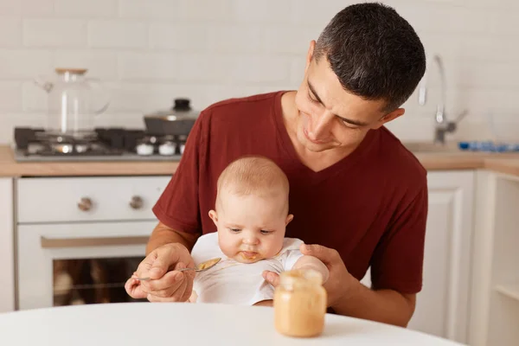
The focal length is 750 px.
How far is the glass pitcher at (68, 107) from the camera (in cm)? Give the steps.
Edge pixels: (35, 81), (91, 135)
True size: about 29.2 cm
Size in pixels = sqrt((91 - 35)^2 + (135 - 81)^2) = 78 px
Distance from the camera = focal length * true size / size in pixels = 750 * 29.2 / 78 = 280.8 cm
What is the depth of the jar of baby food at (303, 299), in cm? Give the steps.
Edge pixels: (299, 269), (299, 337)
True size: about 10.6 cm
Size in pixels = 337 - 269 = 68 px
Distance from the camera = focal length * true size / size in pixels = 750 * 10.6 / 68 = 116.9 cm
